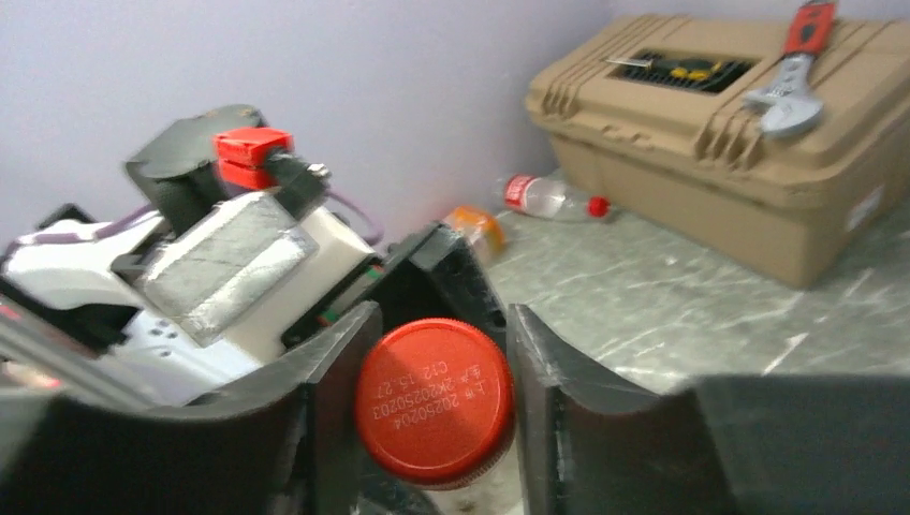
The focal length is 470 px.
1. Suppose the tan toolbox at (661, 147) doesn't move. Would the bottle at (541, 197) have to travel farther from the camera or closer to the camera to reach it?
[A] farther
[B] closer
B
2. Would the bottle turn out too wide for fingers spreading to 3 cm?
[A] Yes
[B] No
A
3. Should the tan toolbox at (661, 147) be moved right or left so that it lands in the horizontal middle of the photo?
[A] right
[B] left
B
